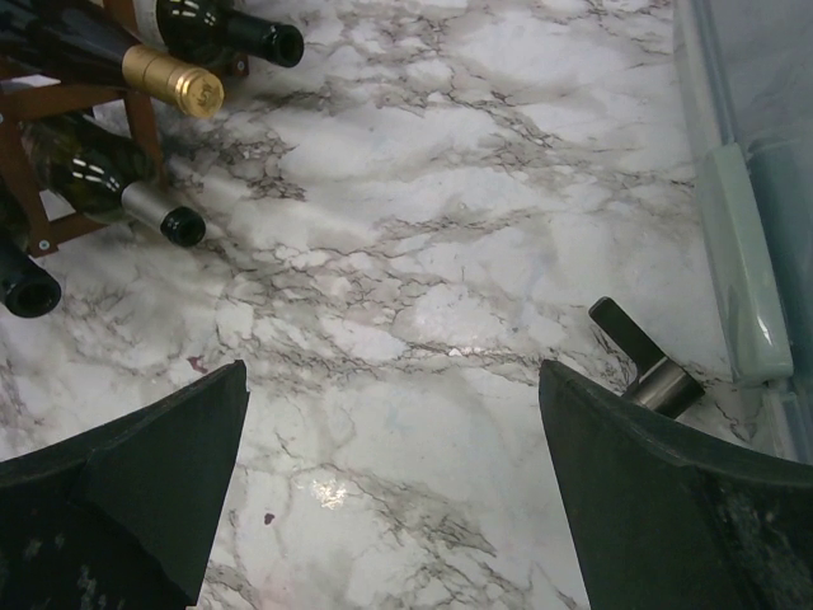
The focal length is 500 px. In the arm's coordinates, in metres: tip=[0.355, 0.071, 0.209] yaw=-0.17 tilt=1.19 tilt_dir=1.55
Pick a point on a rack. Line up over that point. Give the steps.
Rack: pixel (38, 102)
Spot straight below the gripper: (510, 419)
Error right in the picture ~ -0.310 m
Error up in the picture ~ 0.236 m
Picture right, in the arm's axes = (cos(yaw), sin(yaw)) = (cos(-0.17), sin(-0.17)) = (0.986, -0.169)
Picture up, in the arm's axes = (-sin(yaw), cos(yaw)) = (0.169, 0.986)
Move = error right * picture right + error up * picture up = -0.310 * (0.986, -0.169) + 0.236 * (0.169, 0.986) = (-0.266, 0.285) m
New position = tip + move = (0.355, 0.071) + (-0.266, 0.285) = (0.089, 0.356) m
Length of the move = sqrt((-0.266)**2 + 0.285**2) = 0.390 m
Lined up already (within 0.02 m)? 0.390 >= 0.02, so no
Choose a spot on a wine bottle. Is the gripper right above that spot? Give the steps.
Wine bottle: pixel (201, 32)
Spot straight below the gripper: (510, 419)
Error right in the picture ~ -0.203 m
Error up in the picture ~ 0.301 m
Picture right, in the arm's axes = (cos(yaw), sin(yaw)) = (cos(-0.17), sin(-0.17)) = (0.986, -0.169)
Picture up, in the arm's axes = (-sin(yaw), cos(yaw)) = (0.169, 0.986)
Move = error right * picture right + error up * picture up = -0.203 * (0.986, -0.169) + 0.301 * (0.169, 0.986) = (-0.149, 0.331) m
New position = tip + move = (0.355, 0.071) + (-0.149, 0.331) = (0.206, 0.402) m
Length of the move = sqrt((-0.149)**2 + 0.331**2) = 0.363 m
Lined up (within 0.02 m)? 0.363 >= 0.02, so no
